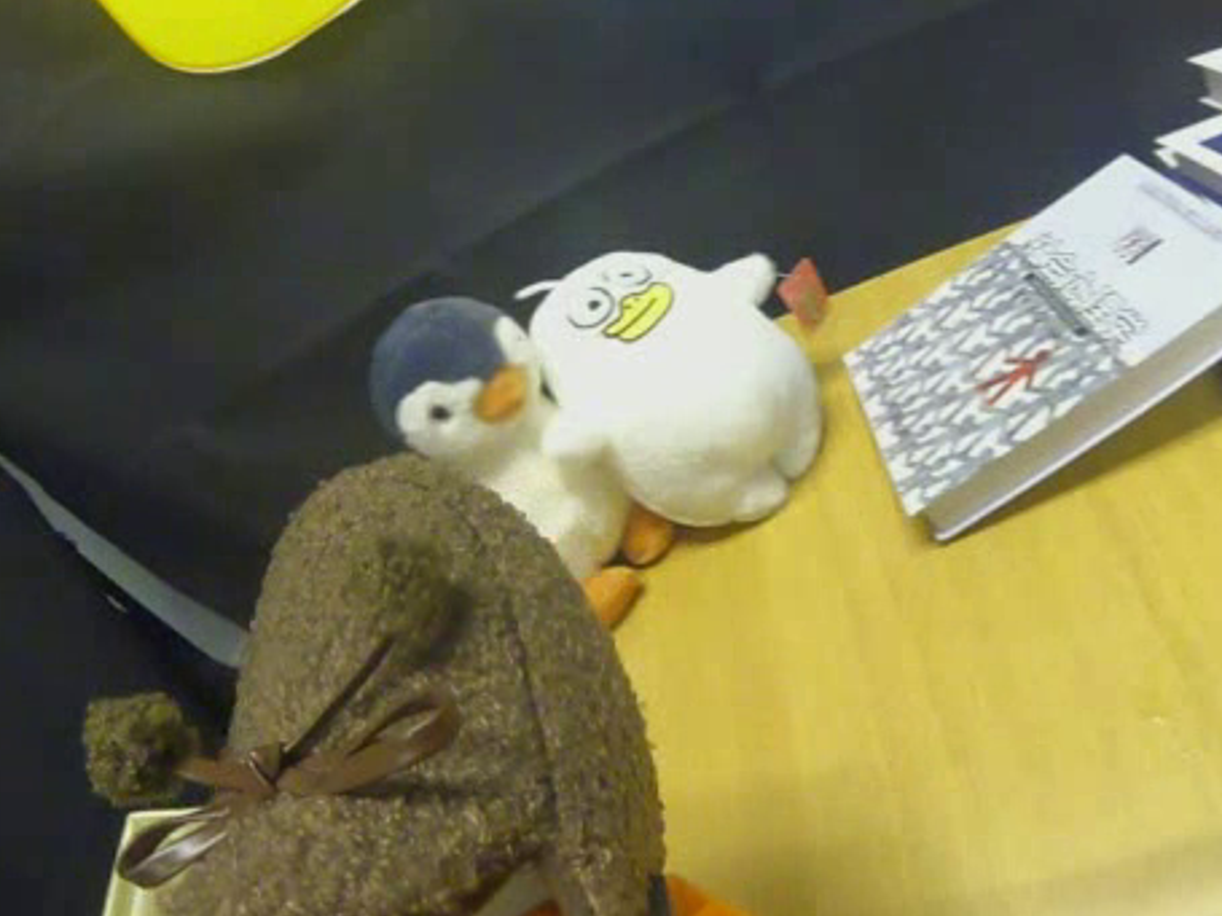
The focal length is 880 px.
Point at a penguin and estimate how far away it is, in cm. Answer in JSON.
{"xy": [452, 374], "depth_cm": 47.9}
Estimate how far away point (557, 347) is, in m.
0.52
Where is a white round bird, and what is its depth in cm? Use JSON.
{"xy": [678, 374], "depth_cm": 50.2}
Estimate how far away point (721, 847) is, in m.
0.41
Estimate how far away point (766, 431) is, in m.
0.52
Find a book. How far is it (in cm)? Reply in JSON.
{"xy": [1107, 302], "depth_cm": 41.2}
